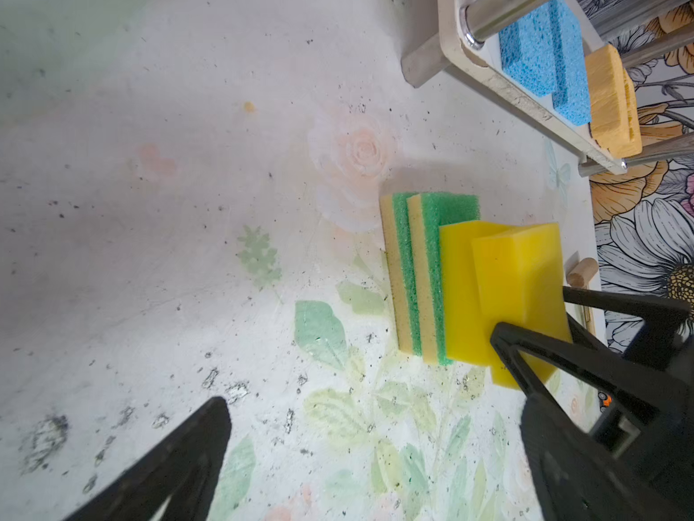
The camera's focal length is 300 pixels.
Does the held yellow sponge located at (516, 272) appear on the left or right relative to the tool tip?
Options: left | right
right
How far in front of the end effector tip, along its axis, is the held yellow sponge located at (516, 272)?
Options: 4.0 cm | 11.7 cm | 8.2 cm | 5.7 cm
8.2 cm
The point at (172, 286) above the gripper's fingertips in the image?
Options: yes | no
yes
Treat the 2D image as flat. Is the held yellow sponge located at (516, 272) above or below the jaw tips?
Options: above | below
above
